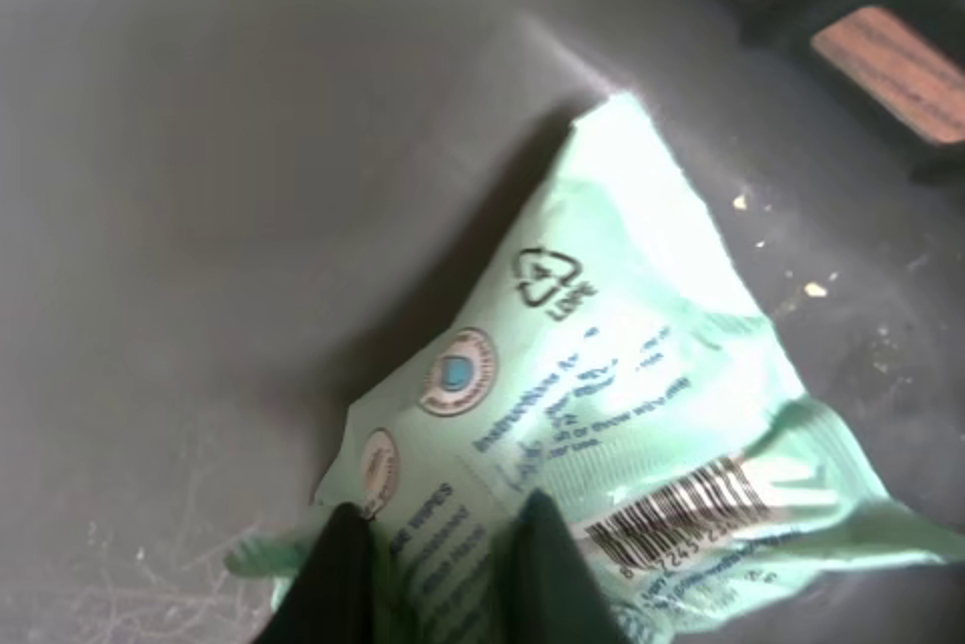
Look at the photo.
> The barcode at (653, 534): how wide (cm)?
1.1cm.
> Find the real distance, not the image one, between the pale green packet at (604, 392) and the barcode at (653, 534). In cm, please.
2.4cm.
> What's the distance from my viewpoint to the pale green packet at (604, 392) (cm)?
9.5cm.
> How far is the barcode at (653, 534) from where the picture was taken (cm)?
9.9cm.
